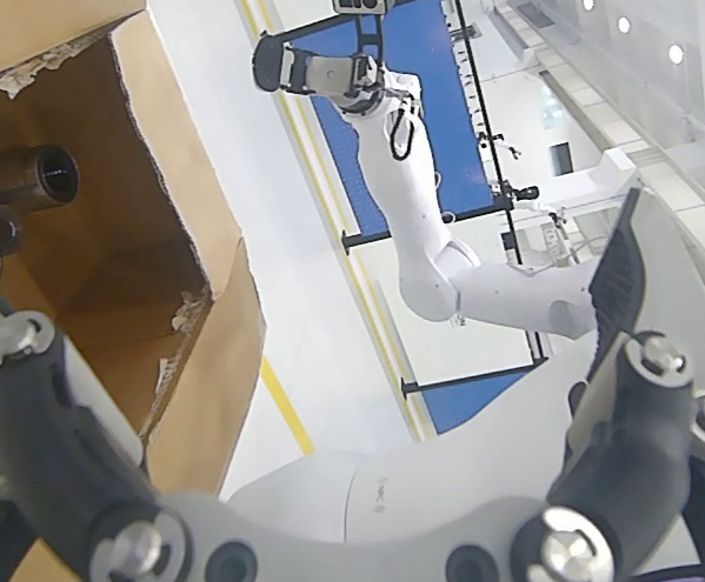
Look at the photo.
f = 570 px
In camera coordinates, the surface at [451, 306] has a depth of 848 millimetres.
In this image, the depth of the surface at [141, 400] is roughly 395 millimetres.
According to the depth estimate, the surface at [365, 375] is 3675 millimetres from the camera.
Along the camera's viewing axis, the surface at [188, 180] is 455 millimetres out.
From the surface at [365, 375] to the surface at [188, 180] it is 3283 millimetres.
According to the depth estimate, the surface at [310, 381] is 2870 millimetres from the camera.
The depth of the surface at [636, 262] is 104 millimetres.
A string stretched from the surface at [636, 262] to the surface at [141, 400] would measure 357 millimetres.
